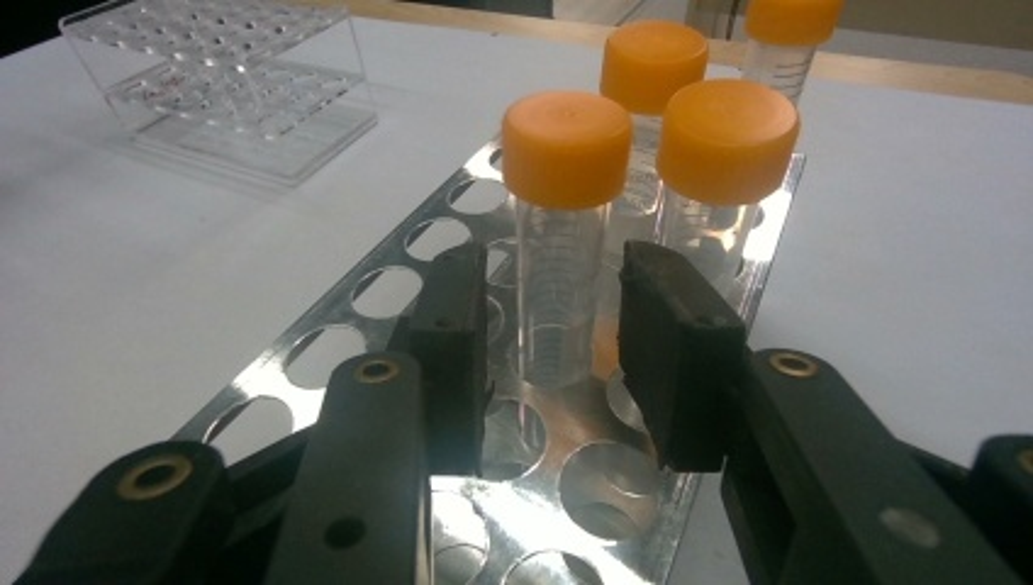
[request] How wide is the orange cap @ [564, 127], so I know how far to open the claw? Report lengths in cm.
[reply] 2.0 cm
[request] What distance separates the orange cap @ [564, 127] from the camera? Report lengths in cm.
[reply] 8.1 cm
